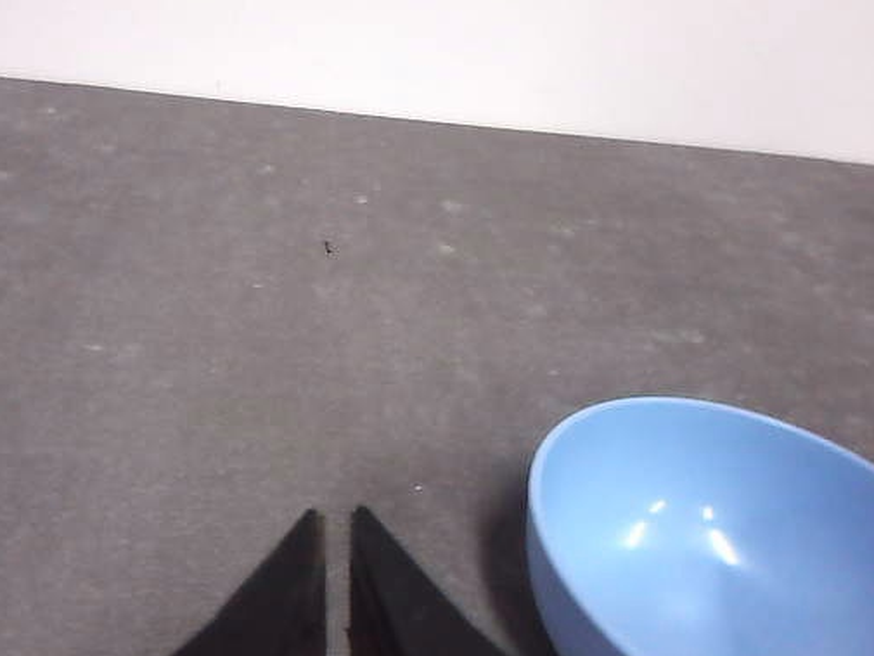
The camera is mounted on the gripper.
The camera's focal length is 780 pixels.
Question: As seen by the hand camera, should the hand move up or down to line up on the blue bowl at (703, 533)?
Answer: down

Question: How much do the fingers need to go left or right to get in line with the blue bowl? In cm, please.
Answer: 13.5 to the right

Question: Tool tip moves 8.9 cm along its heading. Still short of the blue bowl afterwards? True or false?
Answer: True

